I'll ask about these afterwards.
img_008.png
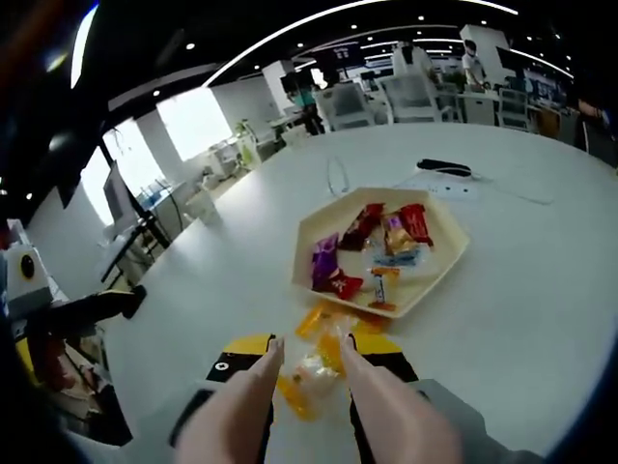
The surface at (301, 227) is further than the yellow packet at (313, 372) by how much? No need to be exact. approx. 14 cm
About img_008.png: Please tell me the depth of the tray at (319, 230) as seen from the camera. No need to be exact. approx. 30 cm
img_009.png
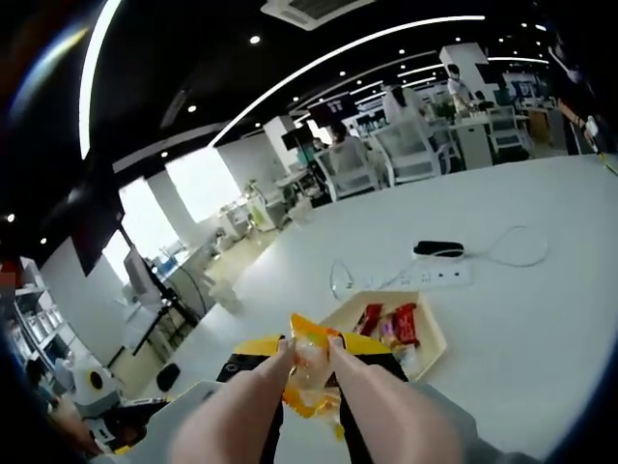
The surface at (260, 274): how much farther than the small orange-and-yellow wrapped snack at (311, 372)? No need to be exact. approx. 60 cm
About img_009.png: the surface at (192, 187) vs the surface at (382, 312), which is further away the surface at (192, 187)
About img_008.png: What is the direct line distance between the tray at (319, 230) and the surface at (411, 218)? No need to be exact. approx. 13 cm
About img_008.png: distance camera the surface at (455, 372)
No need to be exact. approx. 11 cm
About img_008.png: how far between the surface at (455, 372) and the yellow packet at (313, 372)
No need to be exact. approx. 12 cm
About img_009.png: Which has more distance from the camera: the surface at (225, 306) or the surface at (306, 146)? the surface at (306, 146)
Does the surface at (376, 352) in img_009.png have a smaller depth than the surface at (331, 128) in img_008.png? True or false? true
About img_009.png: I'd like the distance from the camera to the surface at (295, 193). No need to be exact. approx. 390 cm
